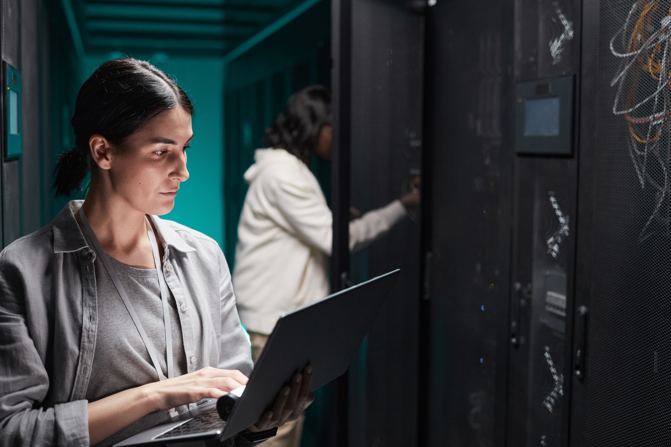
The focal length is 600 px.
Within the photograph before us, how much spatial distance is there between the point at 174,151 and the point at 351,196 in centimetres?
105

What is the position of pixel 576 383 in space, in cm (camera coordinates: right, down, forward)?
(67, 44, 171)

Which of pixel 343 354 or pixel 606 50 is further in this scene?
pixel 606 50

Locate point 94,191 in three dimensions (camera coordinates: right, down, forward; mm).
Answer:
(-475, -63, 1174)

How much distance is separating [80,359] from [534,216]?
138 centimetres

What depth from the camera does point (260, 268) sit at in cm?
249

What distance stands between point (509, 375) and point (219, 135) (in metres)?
5.41

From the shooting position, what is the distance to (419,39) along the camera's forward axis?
7.78 ft

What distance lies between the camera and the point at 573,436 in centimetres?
173

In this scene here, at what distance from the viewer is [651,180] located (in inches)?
56.9

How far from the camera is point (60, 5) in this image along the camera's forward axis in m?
3.32

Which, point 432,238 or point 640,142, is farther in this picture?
point 432,238

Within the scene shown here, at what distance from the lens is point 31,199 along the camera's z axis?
2.16 m

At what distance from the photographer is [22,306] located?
103 cm

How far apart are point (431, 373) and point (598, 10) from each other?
151 centimetres

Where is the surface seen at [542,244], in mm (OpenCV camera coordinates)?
(632, 62, 1859)

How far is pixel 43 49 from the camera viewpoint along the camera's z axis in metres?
2.47

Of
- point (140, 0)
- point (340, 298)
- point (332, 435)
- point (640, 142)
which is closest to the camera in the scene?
point (340, 298)

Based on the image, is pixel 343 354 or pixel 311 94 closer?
pixel 343 354

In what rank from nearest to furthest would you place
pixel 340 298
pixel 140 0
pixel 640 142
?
pixel 340 298
pixel 640 142
pixel 140 0

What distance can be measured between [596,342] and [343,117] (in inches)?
39.7

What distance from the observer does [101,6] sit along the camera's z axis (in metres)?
4.32

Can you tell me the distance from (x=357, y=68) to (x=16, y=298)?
4.61 feet
